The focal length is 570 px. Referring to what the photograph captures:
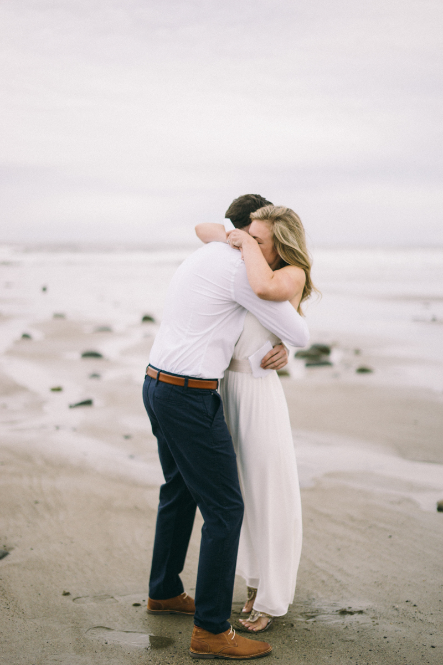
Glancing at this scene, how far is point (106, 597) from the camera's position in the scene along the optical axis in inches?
139

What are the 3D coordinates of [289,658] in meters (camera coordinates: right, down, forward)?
(0.35, 1.69, 2.94)

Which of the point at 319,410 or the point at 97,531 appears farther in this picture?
the point at 319,410

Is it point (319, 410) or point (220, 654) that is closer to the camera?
point (220, 654)

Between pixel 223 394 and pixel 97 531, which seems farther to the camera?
pixel 97 531

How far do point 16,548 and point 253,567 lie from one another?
5.82ft

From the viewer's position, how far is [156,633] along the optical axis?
10.4 ft

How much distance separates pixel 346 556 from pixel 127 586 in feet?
5.09

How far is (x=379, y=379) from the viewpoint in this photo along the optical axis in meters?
9.26

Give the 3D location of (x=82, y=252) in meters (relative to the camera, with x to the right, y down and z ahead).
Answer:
(-13.68, -7.81, 55.78)

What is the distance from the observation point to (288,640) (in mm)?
3113

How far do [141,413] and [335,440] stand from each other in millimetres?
2487

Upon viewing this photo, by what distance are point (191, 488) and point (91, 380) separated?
615cm

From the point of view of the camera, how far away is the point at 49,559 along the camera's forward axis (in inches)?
153

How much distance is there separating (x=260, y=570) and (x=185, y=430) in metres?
1.01

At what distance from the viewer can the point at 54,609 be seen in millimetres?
3338

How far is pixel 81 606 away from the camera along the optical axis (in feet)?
11.1

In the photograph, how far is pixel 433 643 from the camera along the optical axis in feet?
9.92

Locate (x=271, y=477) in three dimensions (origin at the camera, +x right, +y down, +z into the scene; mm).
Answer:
(275, 794, 3111)

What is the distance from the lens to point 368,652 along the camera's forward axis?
297cm

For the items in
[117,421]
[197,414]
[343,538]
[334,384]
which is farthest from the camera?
[334,384]

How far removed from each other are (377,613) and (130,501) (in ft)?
7.59

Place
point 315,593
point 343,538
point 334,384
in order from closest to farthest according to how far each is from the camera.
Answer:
point 315,593 < point 343,538 < point 334,384
